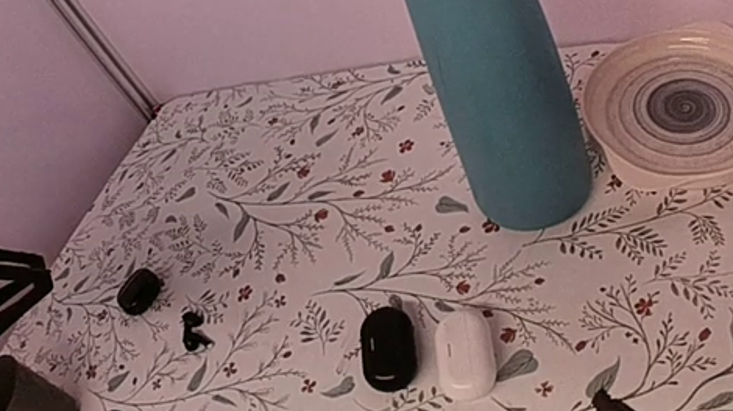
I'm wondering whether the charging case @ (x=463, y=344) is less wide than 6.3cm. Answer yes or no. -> yes
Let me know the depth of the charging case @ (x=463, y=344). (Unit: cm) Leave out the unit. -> 33.3
